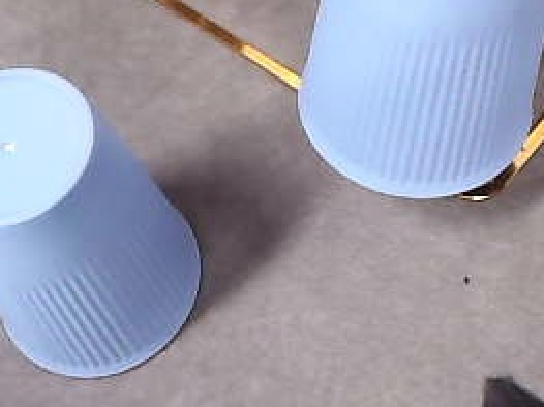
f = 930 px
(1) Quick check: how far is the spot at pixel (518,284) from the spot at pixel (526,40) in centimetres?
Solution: 11.1
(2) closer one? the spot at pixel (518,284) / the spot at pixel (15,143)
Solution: spot at pixel (15,143)
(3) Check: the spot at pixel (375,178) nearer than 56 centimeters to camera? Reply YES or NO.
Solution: YES
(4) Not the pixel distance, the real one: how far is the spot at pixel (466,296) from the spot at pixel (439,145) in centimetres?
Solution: 8.0
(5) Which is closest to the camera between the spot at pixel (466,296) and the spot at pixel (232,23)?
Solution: spot at pixel (466,296)
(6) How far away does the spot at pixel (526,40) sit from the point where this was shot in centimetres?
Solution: 27.5
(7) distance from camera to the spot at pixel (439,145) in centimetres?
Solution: 29.7
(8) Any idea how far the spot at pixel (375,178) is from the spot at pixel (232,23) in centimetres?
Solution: 14.1
